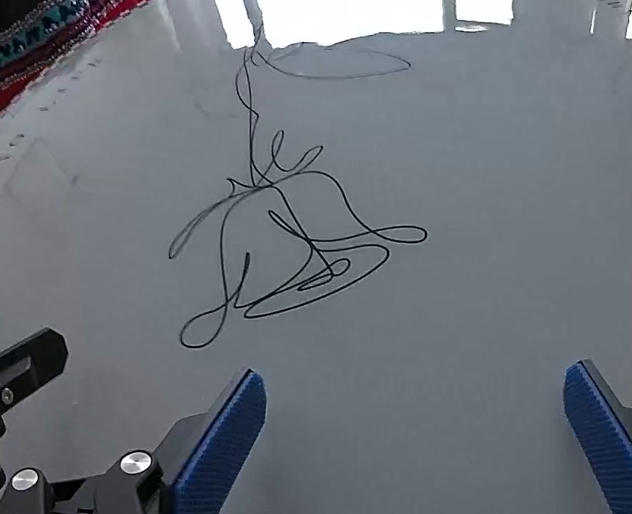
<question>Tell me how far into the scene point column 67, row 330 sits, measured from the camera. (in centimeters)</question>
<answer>16.8 cm.</answer>
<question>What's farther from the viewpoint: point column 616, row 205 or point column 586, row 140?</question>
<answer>Point column 586, row 140.</answer>
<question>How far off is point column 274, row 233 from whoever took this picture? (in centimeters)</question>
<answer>16.5 cm.</answer>
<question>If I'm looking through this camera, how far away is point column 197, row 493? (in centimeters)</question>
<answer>7.4 cm.</answer>
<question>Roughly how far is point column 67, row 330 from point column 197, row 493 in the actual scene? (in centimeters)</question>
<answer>12.7 cm.</answer>
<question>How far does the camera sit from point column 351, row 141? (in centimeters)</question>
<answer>18.6 cm.</answer>
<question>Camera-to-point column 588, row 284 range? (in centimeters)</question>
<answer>11.9 cm.</answer>
